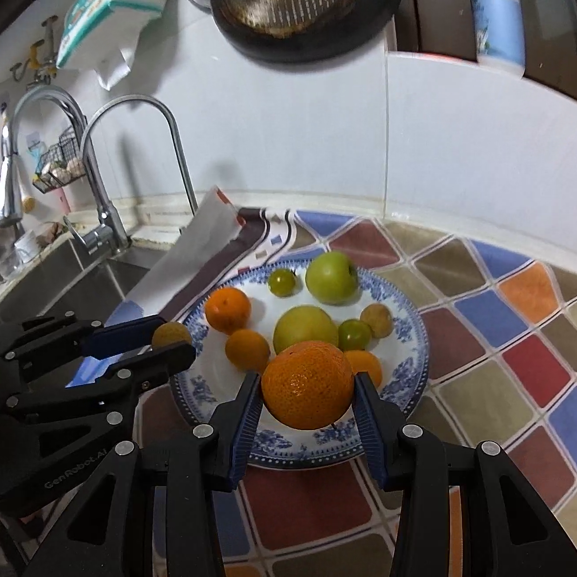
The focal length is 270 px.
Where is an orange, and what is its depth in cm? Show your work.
Position in the image: (306, 384)
Edges: (261, 385), (353, 385)
Size in pixels = 353 - 261 = 92 px
Real size ~ 3.8 cm
Distance from the camera = focal length * real size / size in pixels = 270 * 3.8 / 92 = 11.2 cm
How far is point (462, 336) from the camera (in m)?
0.222
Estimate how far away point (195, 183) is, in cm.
40.2
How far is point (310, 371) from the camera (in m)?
0.104
